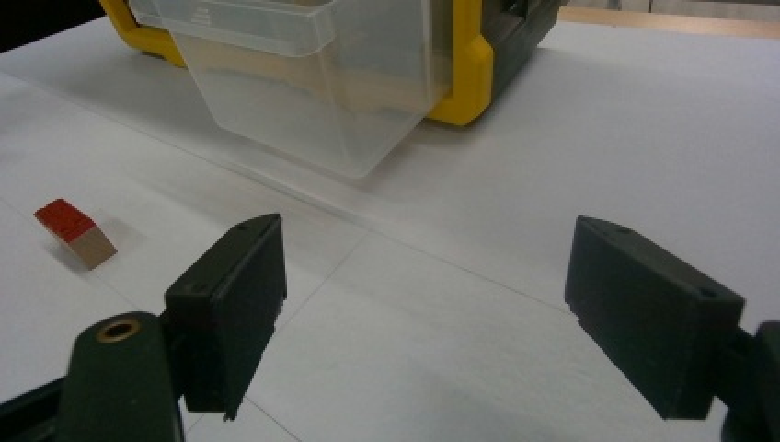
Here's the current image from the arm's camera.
Q: What is the distance between the camera and the small red stamp block @ (72,225), in inches? Just the number.
A: 8
